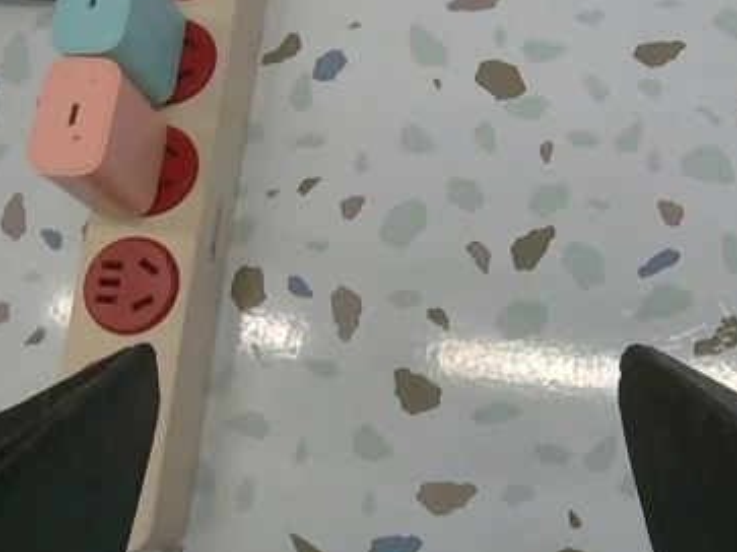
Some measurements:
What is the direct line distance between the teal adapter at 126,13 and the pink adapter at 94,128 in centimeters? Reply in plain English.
~4.2cm
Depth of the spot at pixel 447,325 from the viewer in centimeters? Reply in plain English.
29.8cm, roughly.
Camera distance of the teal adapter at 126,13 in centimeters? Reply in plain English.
Estimated at 26.8cm.
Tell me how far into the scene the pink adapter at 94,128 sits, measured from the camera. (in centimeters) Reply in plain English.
Depth: 26.0cm.
